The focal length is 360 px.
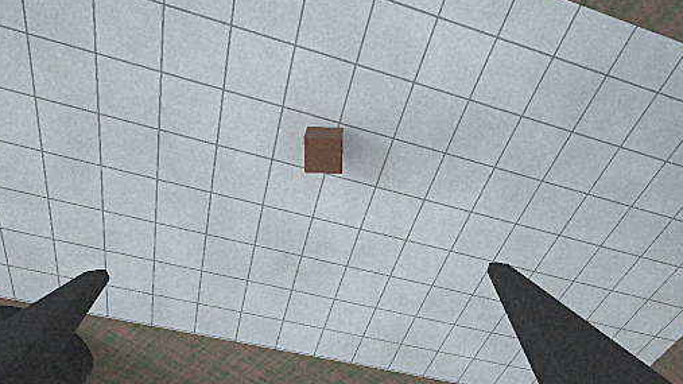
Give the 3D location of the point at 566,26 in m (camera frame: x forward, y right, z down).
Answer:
(0.160, 0.099, -0.073)

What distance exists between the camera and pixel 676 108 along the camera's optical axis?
17.5 cm

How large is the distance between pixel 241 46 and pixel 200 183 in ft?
0.248

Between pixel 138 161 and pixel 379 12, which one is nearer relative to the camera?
pixel 379 12

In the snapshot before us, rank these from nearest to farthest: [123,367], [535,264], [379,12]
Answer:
[379,12], [535,264], [123,367]

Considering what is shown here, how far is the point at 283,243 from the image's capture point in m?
0.215

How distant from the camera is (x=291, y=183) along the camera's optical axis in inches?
7.75

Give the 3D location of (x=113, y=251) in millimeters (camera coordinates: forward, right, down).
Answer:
(219, -136, 36)

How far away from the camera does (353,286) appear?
22.9 cm

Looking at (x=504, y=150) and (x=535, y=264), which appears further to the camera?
(x=535, y=264)

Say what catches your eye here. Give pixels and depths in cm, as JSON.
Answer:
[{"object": "block", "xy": [323, 150], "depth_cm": 16.9}]

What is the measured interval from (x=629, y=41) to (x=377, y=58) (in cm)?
11.3

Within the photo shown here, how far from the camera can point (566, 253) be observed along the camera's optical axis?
0.215 m

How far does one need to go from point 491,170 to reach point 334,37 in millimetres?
104

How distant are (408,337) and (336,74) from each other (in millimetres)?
183

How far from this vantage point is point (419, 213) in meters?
0.204

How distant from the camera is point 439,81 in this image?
0.171 m

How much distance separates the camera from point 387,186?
197 mm
